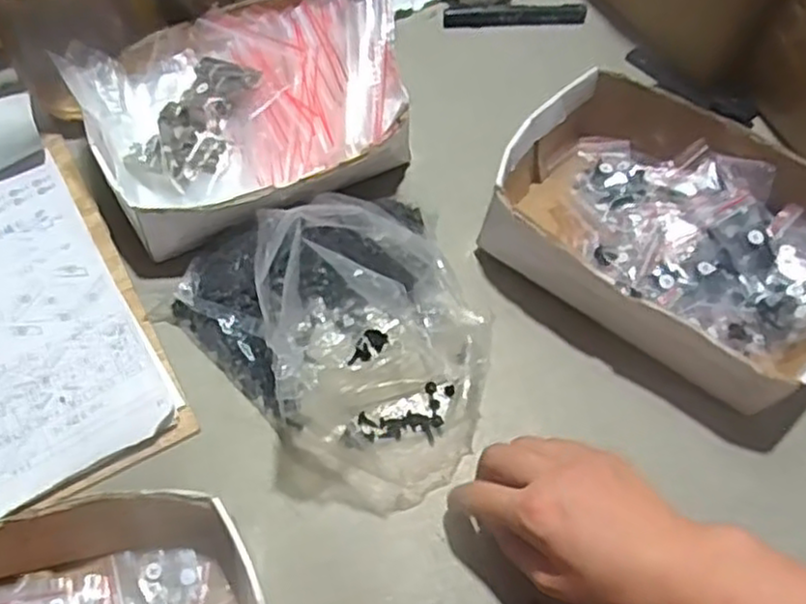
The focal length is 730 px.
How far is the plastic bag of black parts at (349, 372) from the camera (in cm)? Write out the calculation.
Edges: (263, 211), (435, 490)
Physical size: about 21.5 cm
Size in pixels = sqrt((435 - 263)^2 + (490 - 211)^2) = 328 px
Distance from the camera = focal length * physical size / size in pixels = 730 * 21.5 / 328 = 47.9 cm
